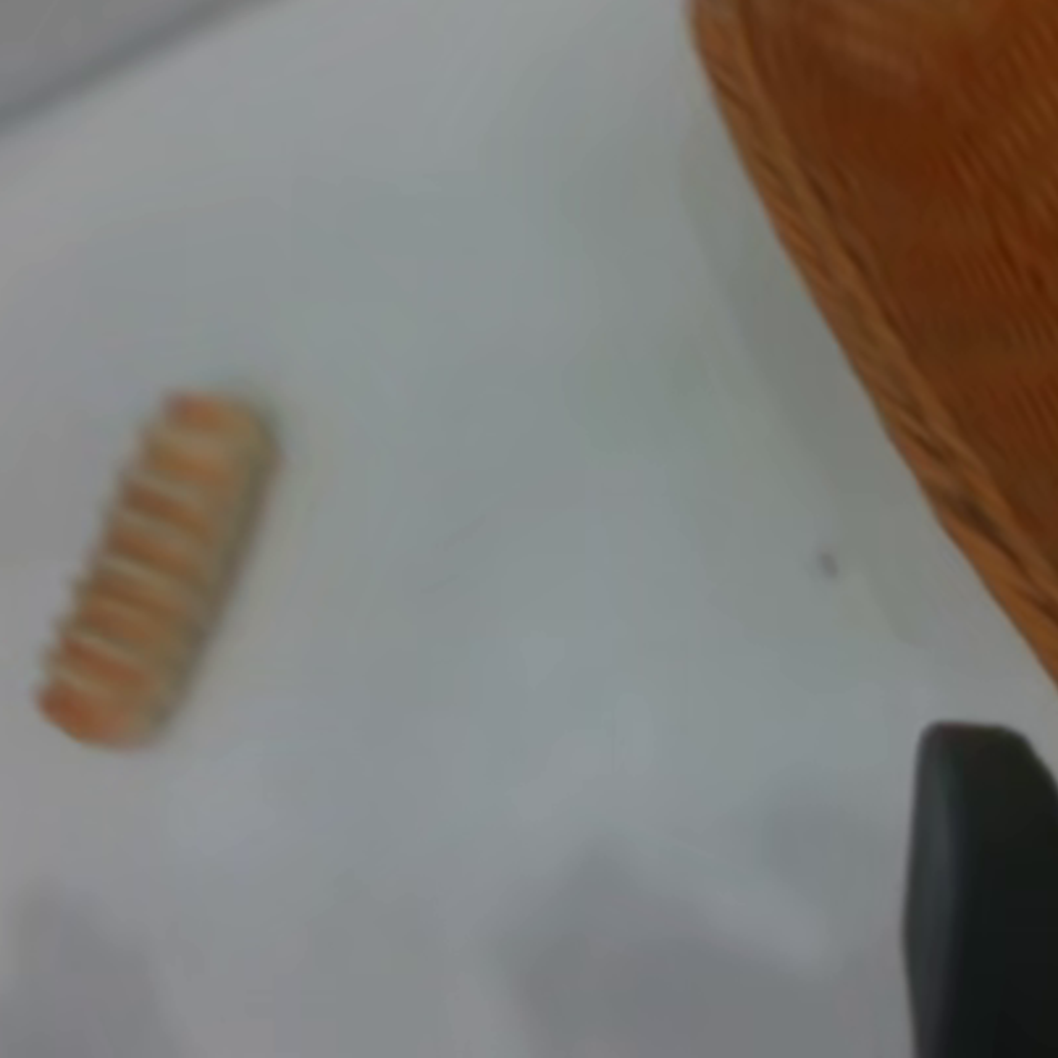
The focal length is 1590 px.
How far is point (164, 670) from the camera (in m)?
0.606
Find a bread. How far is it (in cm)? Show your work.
Location: (156, 565)
Endpoints: (89, 744), (233, 392)
Size in pixels = √((233 − 89)² + (744 − 392)²) = 380 px
True size ≈ 14.4 cm
Distance from the camera = focal length × true size / size in pixels = 1590 × 14.4 / 380 = 60.3 cm
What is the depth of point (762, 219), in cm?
54.2
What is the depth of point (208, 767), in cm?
62.6
